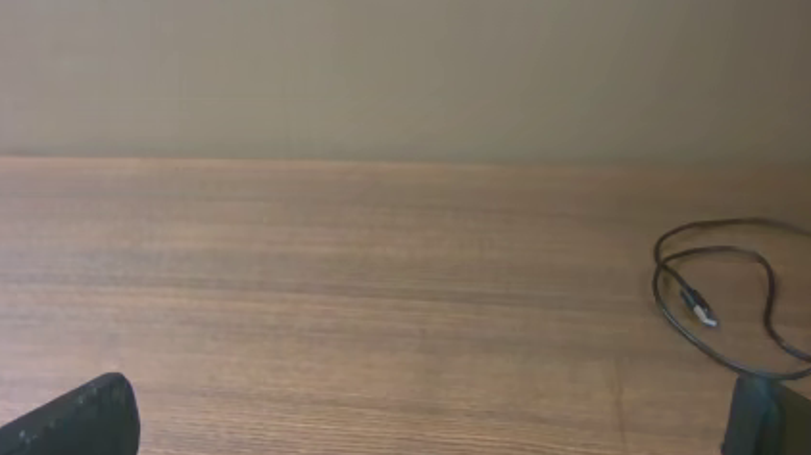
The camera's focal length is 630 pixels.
What advance is still needed to bring the fingertips level with the small plug seen at (692, 298)? Reply in plain English.
=> I'd say 27.9 cm.
Sideways distance, fingertips to the small plug seen at (692, 298)? Reply in plain English.
=> That's 16.8 cm right.
